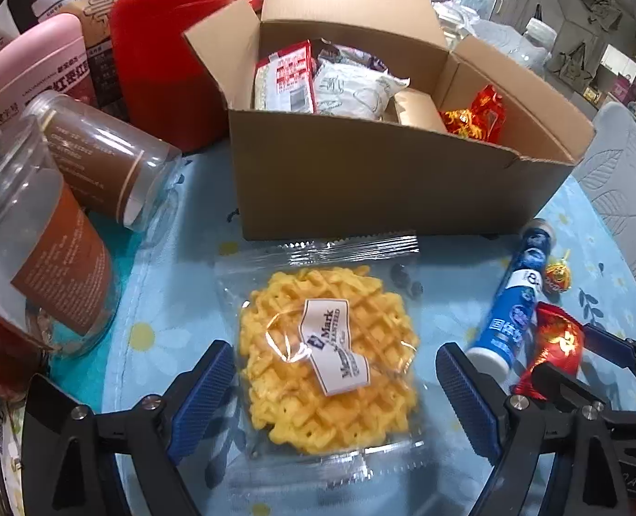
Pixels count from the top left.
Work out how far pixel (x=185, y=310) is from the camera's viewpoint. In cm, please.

13.6 cm

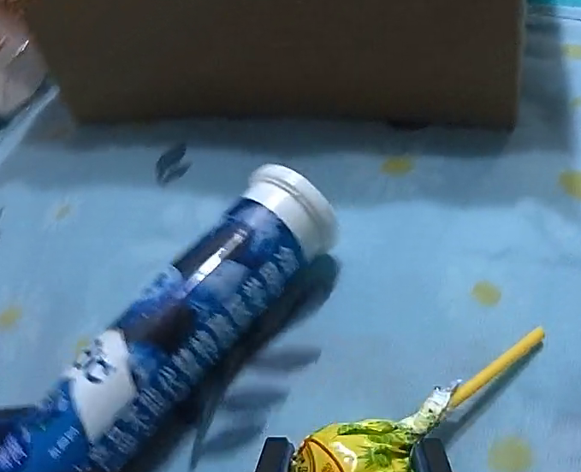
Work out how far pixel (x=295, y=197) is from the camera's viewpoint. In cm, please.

15.2 cm

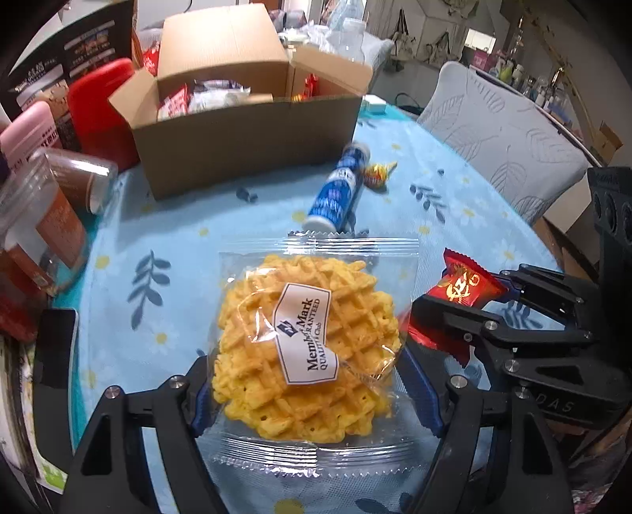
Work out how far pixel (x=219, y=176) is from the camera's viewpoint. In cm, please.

20.9 cm

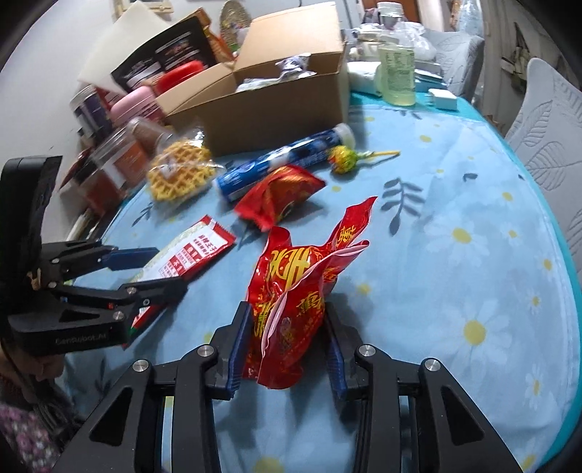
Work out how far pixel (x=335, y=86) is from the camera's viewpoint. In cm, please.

17.6 cm

